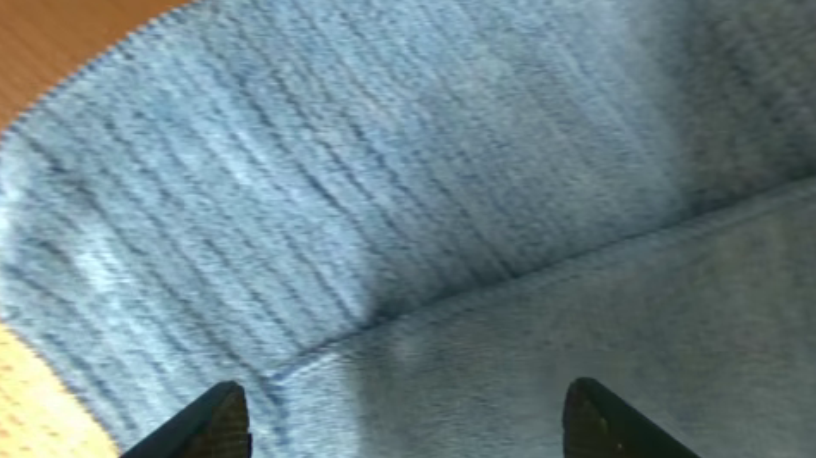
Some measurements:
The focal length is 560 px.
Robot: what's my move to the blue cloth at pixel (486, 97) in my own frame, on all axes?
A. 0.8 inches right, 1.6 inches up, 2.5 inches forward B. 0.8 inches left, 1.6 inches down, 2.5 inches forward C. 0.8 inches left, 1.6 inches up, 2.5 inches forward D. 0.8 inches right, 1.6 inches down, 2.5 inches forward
A
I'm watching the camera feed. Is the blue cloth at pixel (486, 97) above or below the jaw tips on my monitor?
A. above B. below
A
